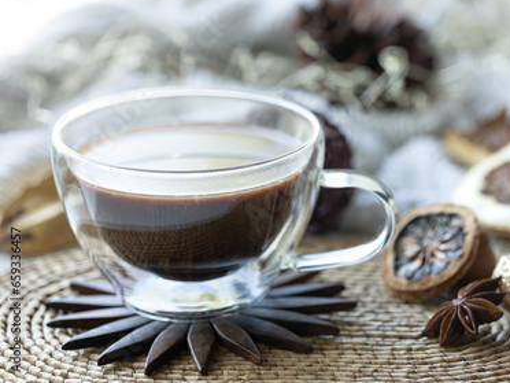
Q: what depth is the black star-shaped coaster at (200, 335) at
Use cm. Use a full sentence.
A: The distance between the lens and the black star-shaped coaster at (200, 335) is 38.6cm.
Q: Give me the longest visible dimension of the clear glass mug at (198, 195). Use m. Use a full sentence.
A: End to end, the clear glass mug at (198, 195) spans about 0.121m.
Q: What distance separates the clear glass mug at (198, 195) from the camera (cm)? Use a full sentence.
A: The distance between the lens and the clear glass mug at (198, 195) is 36.9cm.
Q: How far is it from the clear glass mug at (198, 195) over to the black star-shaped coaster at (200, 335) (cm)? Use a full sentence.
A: distance from the clear glass mug at (198, 195) to the black star-shaped coaster at (200, 335) is roughly 5.2cm
